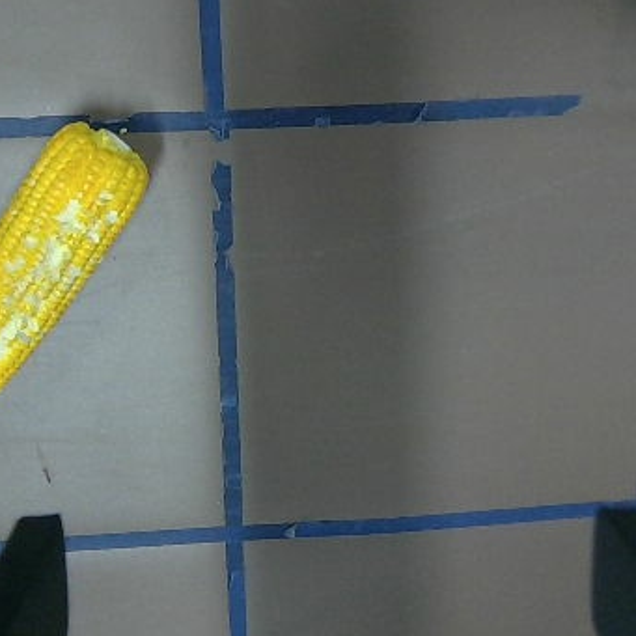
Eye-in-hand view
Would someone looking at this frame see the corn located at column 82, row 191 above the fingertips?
Yes.
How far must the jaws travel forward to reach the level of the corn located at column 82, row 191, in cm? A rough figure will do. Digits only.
24
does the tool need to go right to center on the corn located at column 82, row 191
No.
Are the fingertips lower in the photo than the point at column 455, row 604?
No.
